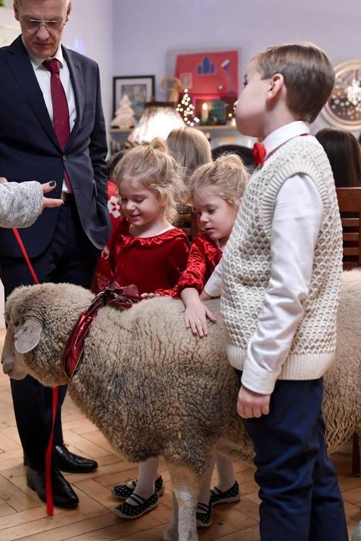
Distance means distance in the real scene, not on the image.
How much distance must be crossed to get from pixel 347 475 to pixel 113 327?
133cm

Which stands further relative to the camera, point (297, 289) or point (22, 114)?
point (22, 114)

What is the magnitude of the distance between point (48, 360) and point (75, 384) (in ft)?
0.36

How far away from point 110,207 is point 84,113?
1.70ft

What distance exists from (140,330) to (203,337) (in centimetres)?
20

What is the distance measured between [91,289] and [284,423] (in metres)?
1.51

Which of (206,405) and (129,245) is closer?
(206,405)

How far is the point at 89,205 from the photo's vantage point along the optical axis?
2.73 m

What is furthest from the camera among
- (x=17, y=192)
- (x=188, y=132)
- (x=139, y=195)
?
(x=188, y=132)

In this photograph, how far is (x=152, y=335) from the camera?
2.13 meters

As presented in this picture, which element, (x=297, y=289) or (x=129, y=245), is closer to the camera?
(x=297, y=289)

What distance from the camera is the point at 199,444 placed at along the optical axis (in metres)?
2.07

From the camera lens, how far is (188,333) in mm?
2088

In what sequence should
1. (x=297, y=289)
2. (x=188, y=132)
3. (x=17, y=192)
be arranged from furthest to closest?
(x=188, y=132) → (x=17, y=192) → (x=297, y=289)

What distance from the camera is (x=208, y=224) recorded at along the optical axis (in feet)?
7.69

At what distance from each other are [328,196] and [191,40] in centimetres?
652

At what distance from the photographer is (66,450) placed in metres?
3.01

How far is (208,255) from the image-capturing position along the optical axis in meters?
2.36

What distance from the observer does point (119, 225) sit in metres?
2.65

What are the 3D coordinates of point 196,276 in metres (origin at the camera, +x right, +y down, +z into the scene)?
(0.05, 0.02, 2.24)

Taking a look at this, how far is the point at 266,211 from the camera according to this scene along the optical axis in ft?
5.50

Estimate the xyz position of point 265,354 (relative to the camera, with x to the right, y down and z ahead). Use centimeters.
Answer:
(19, 18, 161)

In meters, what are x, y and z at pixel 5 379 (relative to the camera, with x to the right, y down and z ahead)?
(-1.06, 0.66, 4.39)
